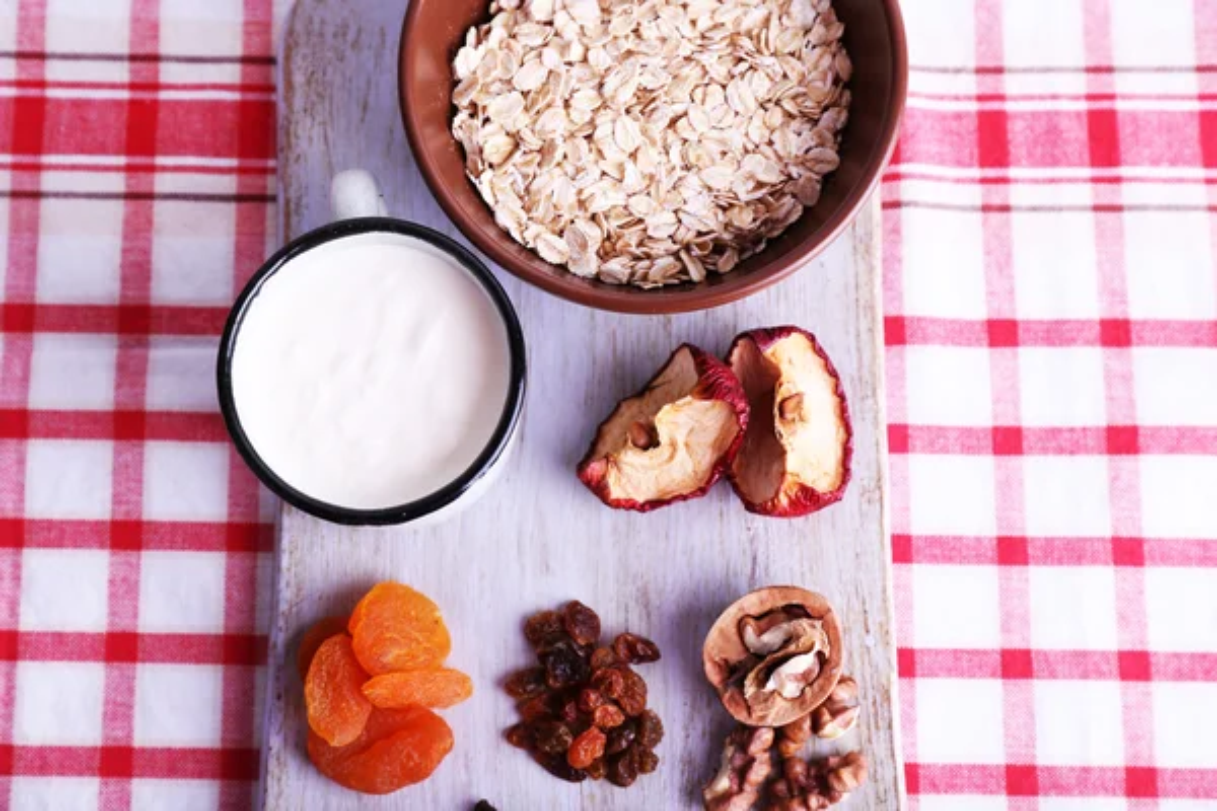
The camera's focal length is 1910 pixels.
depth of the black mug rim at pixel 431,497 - 50 centimetres
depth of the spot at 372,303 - 51 centimetres
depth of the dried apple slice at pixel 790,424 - 52 centimetres
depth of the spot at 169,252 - 60 centimetres
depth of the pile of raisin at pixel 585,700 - 54 centimetres
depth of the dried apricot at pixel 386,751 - 54 centimetres
